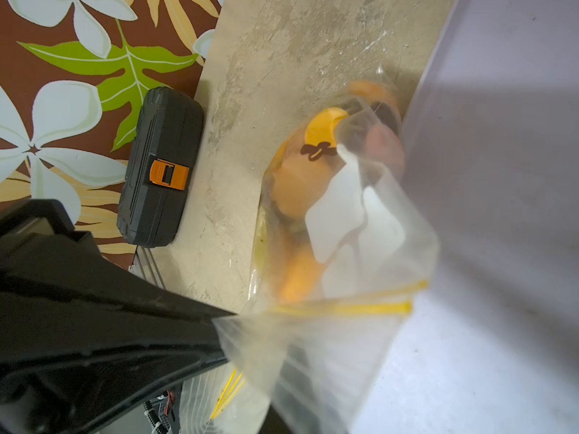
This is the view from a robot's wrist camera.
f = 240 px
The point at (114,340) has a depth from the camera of 0.079 m.
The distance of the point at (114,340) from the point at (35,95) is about 0.509 m.
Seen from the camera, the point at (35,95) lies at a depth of 0.395 m.
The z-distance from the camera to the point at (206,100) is 0.428 m.
